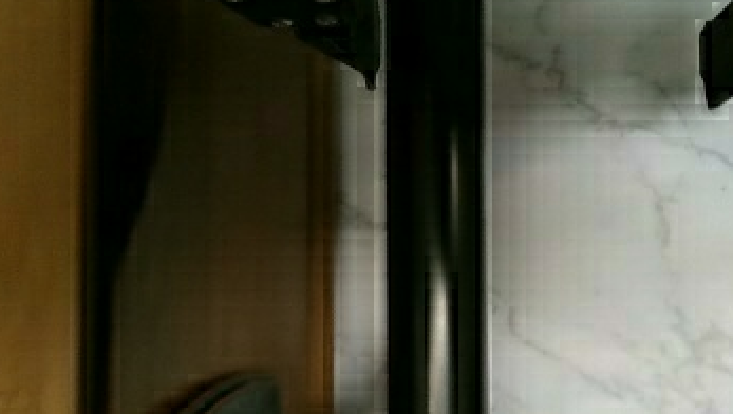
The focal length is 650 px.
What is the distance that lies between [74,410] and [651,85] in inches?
7.07

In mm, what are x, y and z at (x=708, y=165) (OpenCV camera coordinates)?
(105, -13, 194)

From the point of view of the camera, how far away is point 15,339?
10.4cm

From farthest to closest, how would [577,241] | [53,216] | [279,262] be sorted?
[577,241] > [279,262] > [53,216]

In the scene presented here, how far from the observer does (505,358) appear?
0.678 feet

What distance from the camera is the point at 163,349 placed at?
0.127 meters

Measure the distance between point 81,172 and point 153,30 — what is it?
34 mm

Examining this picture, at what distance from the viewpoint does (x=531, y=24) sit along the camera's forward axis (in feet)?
0.693

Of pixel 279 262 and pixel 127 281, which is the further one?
pixel 279 262

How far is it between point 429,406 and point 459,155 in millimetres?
52

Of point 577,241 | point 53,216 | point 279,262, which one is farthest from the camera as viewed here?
point 577,241

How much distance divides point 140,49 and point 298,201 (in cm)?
8.2

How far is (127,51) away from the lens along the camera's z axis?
117mm

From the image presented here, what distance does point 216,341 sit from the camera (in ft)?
0.486

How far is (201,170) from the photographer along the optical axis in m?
0.143

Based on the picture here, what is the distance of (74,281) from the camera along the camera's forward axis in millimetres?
104

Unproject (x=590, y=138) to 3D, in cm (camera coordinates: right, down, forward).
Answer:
(7.1, -2.2, 20.4)

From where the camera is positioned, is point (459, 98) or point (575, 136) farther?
point (575, 136)

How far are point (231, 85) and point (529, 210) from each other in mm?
103

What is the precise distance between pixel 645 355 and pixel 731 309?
0.095 feet

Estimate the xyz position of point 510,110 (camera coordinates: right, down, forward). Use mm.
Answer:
(47, -32, 211)

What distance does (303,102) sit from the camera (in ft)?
0.655

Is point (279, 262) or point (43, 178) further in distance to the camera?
point (279, 262)
